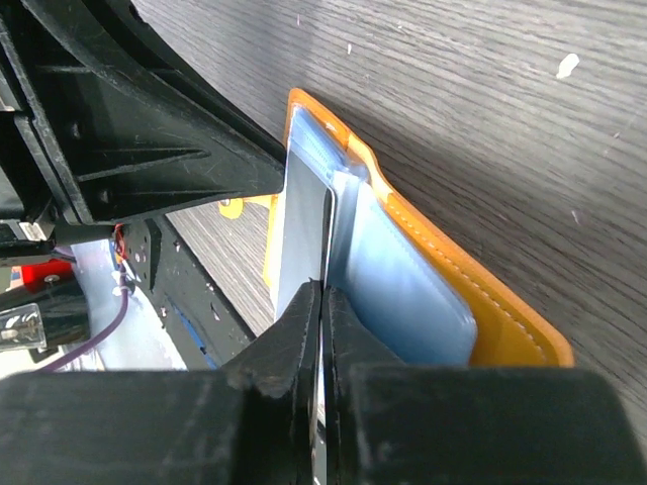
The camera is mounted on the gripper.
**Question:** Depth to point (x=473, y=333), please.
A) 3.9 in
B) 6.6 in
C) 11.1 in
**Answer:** A

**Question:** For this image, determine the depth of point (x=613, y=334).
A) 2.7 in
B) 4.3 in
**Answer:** B

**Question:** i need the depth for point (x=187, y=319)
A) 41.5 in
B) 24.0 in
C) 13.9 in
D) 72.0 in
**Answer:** C

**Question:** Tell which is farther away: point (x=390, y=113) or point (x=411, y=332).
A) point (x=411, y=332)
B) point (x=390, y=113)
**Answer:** B

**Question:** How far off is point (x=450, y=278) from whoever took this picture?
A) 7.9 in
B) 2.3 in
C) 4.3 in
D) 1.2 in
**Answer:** C

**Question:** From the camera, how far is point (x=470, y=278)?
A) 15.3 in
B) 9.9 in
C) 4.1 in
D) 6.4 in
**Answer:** C

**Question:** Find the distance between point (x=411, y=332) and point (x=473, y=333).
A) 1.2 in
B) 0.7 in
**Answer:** B

